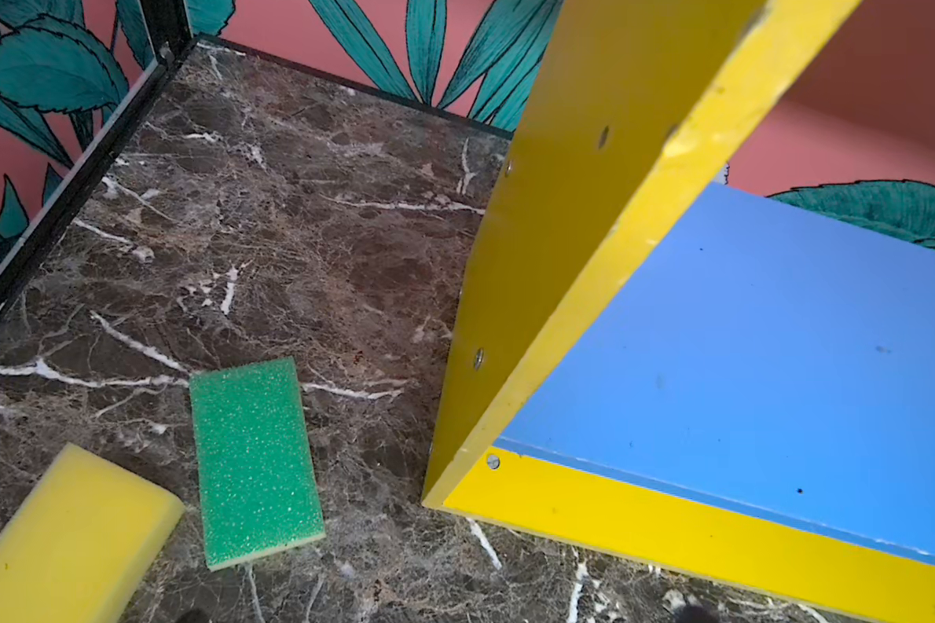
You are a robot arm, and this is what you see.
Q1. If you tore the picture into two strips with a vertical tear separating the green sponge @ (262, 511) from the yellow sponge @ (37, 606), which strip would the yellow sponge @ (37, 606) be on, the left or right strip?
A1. left

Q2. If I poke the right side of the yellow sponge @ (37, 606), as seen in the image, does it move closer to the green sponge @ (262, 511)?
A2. no

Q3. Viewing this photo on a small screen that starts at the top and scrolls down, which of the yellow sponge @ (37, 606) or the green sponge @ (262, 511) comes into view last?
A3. the yellow sponge

